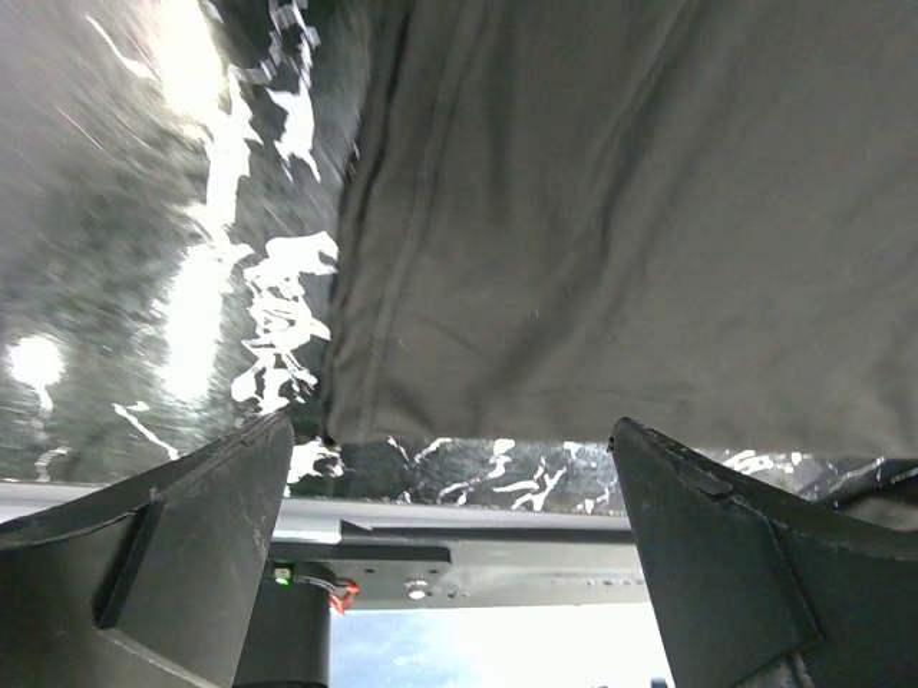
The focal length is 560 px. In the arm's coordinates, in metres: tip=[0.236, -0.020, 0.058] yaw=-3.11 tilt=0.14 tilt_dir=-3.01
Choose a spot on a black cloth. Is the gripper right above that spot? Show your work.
Black cloth: at (636, 208)
Where the gripper would land: (434, 296)
Offset right in the image ~ 0.060 m
Offset up in the image ~ 0.029 m
Image right, in the arm's axes = (cos(yaw), sin(yaw)) = (cos(-3.11), sin(-3.11)) = (-1.000, -0.032)
Image up, in the arm's axes = (-sin(yaw), cos(yaw)) = (0.032, -1.000)
Move = offset right * image right + offset up * image up = 0.060 * (-1.000, -0.032) + 0.029 * (0.032, -1.000) = (-0.059, -0.031) m
Goal = tip + move = (0.236, -0.020) + (-0.059, -0.031) = (0.177, -0.051) m
Length of the move = sqrt((-0.059)**2 + (-0.031)**2) = 0.067 m
Lined up (within 0.02 m)? 0.067 >= 0.02, so no
